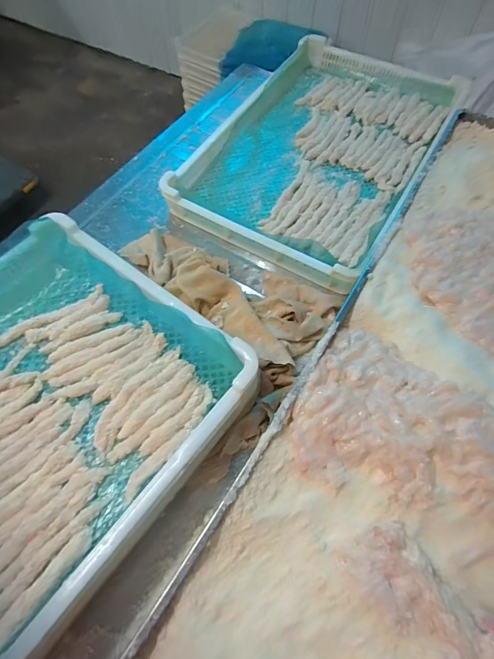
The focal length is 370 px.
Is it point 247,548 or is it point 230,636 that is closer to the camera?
point 230,636

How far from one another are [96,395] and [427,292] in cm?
46.1

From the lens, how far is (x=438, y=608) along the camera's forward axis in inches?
13.64

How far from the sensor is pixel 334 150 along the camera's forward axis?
0.745m

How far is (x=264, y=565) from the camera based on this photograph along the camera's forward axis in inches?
15.38

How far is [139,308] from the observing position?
0.523 meters

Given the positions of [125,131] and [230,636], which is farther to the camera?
[125,131]

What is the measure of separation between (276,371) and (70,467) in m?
0.278

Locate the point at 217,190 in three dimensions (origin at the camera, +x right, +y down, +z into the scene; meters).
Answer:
(-0.056, -0.266, 0.708)

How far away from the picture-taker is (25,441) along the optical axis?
0.432m

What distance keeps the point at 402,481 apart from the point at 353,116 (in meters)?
0.742

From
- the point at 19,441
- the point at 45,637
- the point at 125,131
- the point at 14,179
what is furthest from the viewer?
the point at 125,131

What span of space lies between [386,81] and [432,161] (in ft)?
1.148

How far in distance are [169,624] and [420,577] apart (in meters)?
0.249

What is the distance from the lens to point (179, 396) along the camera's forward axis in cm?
44.7

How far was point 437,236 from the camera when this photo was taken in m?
0.556

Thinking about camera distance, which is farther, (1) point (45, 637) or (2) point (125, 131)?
(2) point (125, 131)

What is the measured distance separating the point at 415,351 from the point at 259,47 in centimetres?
183.5

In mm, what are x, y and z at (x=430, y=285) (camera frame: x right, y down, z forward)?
(258, -62, 520)

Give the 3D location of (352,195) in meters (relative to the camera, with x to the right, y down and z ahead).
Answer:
(0.197, -0.250, 0.688)

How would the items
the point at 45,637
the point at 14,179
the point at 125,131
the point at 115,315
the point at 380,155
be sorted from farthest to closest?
the point at 125,131 → the point at 14,179 → the point at 380,155 → the point at 115,315 → the point at 45,637

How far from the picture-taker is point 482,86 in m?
1.389

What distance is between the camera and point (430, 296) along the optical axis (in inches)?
20.15
